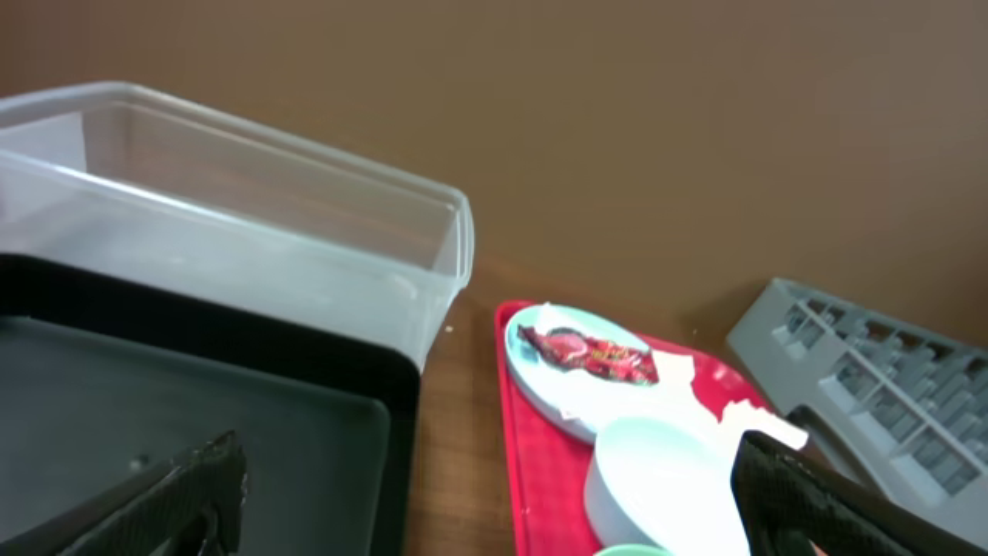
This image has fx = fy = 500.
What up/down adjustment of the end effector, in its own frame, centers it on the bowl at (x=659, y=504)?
down by 199 millimetres
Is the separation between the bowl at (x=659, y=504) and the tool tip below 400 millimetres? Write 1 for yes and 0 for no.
1
